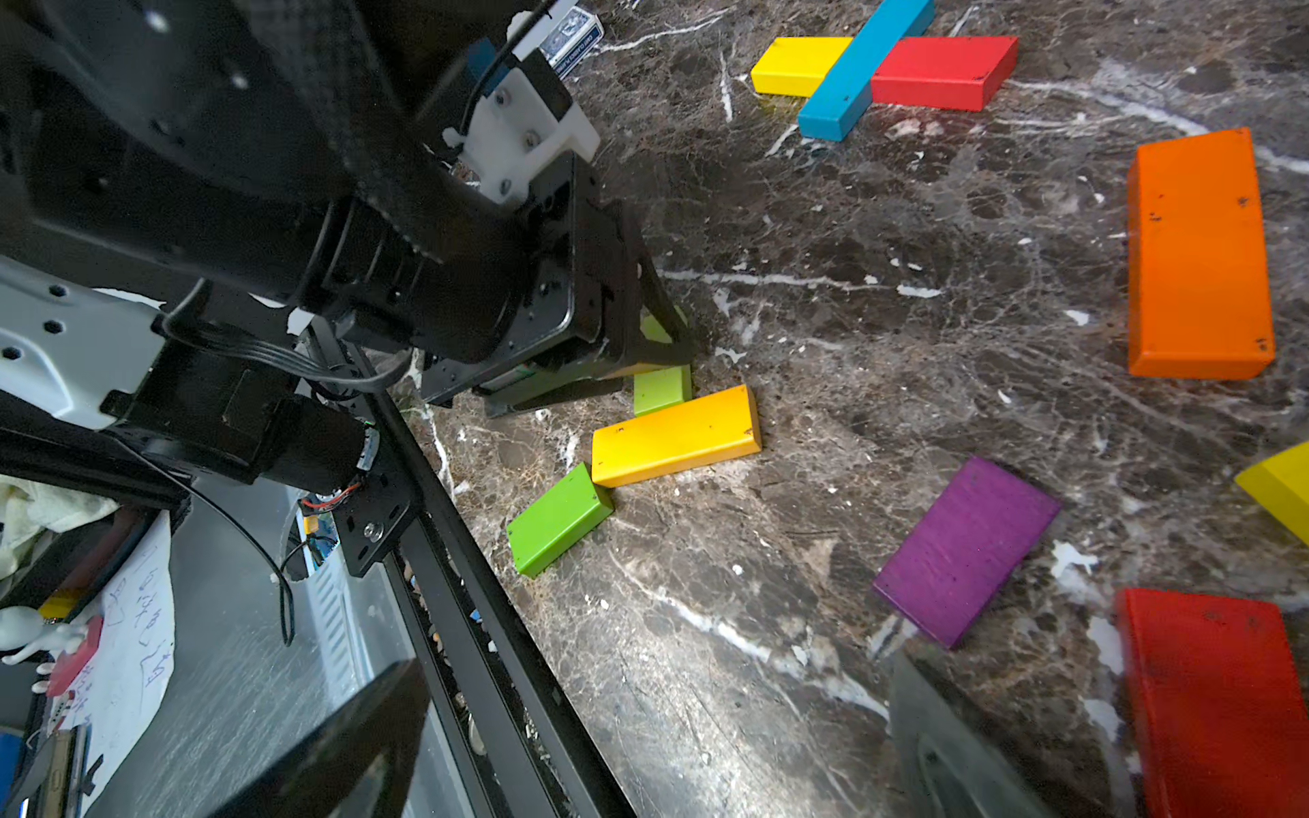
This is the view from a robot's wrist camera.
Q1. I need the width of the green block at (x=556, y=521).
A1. 1.2 inches

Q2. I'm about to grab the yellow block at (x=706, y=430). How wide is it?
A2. 1.2 inches

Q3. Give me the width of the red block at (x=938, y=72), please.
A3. 1.4 inches

